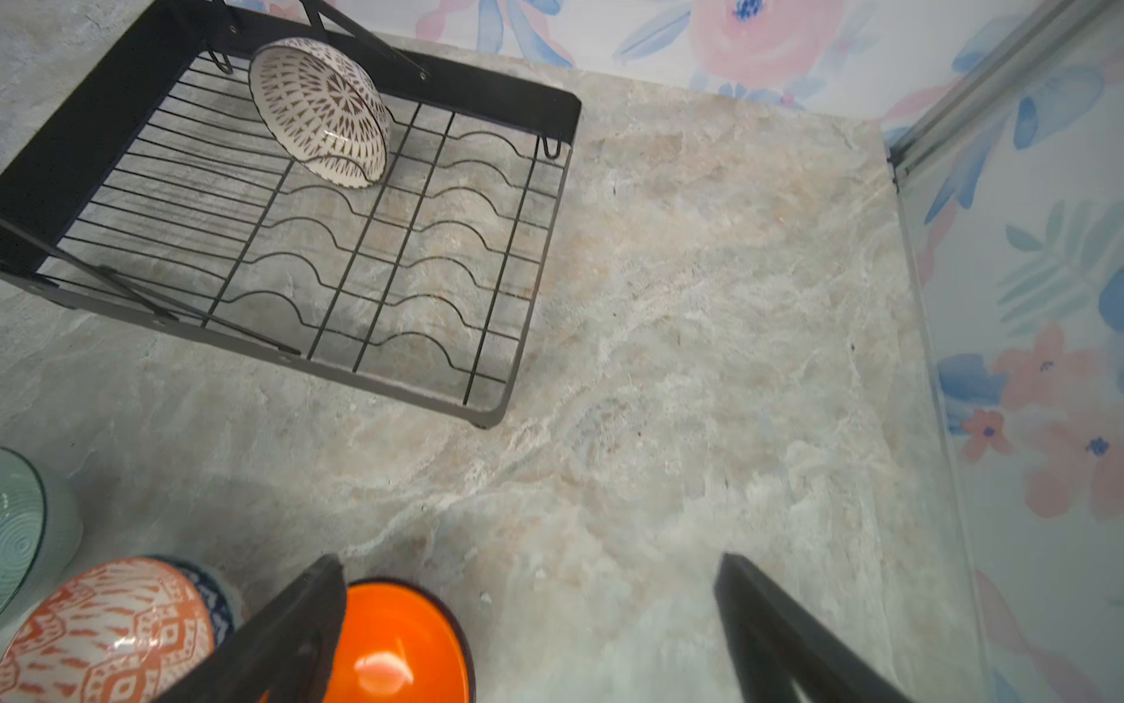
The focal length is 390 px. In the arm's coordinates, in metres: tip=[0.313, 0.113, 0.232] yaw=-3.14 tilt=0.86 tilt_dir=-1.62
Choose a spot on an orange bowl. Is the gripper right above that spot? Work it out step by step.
Orange bowl: pixel (404, 660)
Going straight down, the gripper lands at: (508, 542)
Gap right in the image ~ -0.062 m
Gap up in the image ~ -0.060 m
Image right, in the arm's axes = (cos(yaw), sin(yaw)) = (cos(-3.14), sin(-3.14)) = (-1.000, -0.002)
Image up, in the arm's axes = (-sin(yaw), cos(yaw)) = (0.002, -1.000)
Move = gap right * image right + gap up * image up = -0.062 * (-1.000, -0.002) + (-0.060) * (0.002, -1.000) = (0.062, 0.060) m
New position = tip + move = (0.313, 0.113) + (0.062, 0.060) = (0.375, 0.173) m
Length of the move = sqrt(0.062**2 + 0.060**2) = 0.086 m
Lined up (within 0.02 m)? 0.086 >= 0.02, so no
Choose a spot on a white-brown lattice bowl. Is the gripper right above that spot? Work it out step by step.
White-brown lattice bowl: pixel (318, 101)
Going straight down, the gripper lands at: (508, 542)
Gap right in the image ~ -0.179 m
Gap up in the image ~ 0.342 m
Image right, in the arm's axes = (cos(yaw), sin(yaw)) = (cos(-3.14), sin(-3.14)) = (-1.000, -0.002)
Image up, in the arm's axes = (-sin(yaw), cos(yaw)) = (0.002, -1.000)
Move = gap right * image right + gap up * image up = -0.179 * (-1.000, -0.002) + 0.342 * (0.002, -1.000) = (0.180, -0.342) m
New position = tip + move = (0.313, 0.113) + (0.180, -0.342) = (0.493, -0.229) m
Length of the move = sqrt(0.180**2 + (-0.342)**2) = 0.386 m
Lined up (within 0.02 m)? 0.386 >= 0.02, so no
